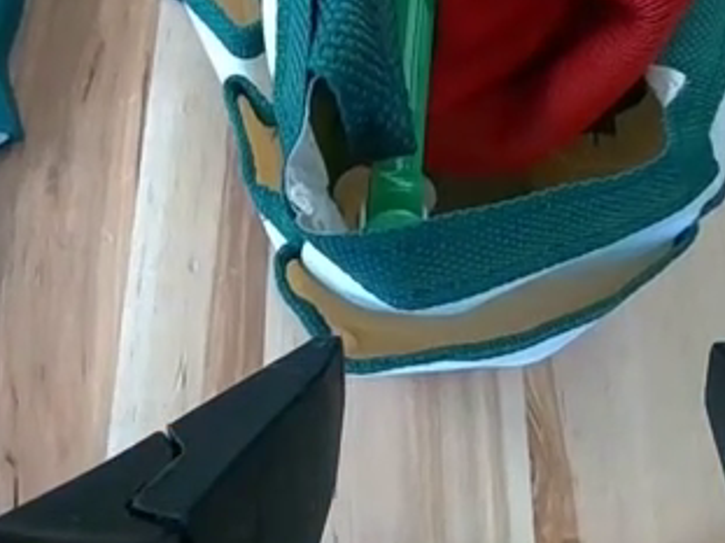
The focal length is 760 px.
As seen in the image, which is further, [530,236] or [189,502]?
[530,236]

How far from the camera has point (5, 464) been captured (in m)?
0.234

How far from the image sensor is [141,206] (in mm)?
265

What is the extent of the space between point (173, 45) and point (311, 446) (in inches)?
9.08

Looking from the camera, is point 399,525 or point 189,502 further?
point 399,525

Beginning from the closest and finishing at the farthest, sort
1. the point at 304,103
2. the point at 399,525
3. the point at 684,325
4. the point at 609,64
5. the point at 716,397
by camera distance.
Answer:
the point at 716,397
the point at 304,103
the point at 609,64
the point at 399,525
the point at 684,325

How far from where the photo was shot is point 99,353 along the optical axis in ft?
0.813

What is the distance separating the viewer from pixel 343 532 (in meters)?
0.238

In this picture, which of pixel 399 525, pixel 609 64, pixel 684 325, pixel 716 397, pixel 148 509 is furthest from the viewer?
pixel 684 325

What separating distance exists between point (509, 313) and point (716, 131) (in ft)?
0.195

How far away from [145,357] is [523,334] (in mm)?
136

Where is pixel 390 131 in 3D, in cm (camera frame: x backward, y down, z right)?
(-13.3, -2.5, 0.5)

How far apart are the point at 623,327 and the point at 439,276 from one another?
16.6 cm

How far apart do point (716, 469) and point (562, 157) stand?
0.153m

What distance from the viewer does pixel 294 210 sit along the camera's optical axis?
4.71 inches

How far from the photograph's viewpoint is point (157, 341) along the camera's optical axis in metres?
0.251

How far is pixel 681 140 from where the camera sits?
14.1cm

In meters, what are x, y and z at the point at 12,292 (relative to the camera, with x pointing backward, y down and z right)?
(-0.250, 0.006, -0.108)

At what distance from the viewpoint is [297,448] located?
0.284 feet

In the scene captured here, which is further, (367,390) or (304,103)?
(367,390)

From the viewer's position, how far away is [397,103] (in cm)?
13.2

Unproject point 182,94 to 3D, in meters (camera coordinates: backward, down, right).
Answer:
(-0.281, -0.064, -0.064)

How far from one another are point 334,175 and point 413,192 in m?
0.019
